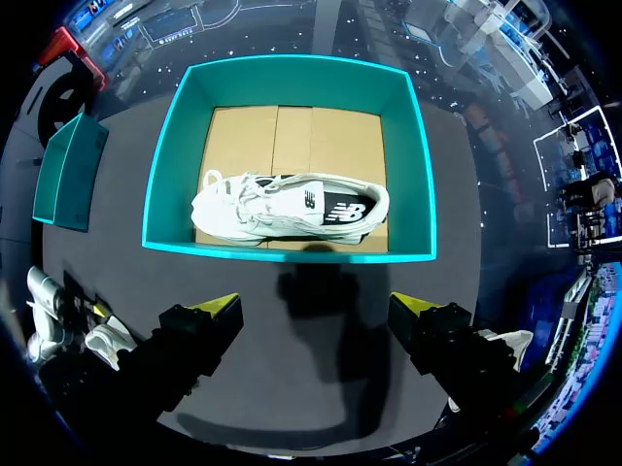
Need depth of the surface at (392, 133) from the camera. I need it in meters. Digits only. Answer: 0.329
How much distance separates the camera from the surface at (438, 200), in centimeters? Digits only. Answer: 38.1
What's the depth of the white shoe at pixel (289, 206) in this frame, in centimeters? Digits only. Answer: 24.7
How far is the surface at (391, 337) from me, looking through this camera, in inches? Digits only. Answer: 13.4
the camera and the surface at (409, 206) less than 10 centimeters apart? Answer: No.
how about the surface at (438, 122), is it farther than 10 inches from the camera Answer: Yes.
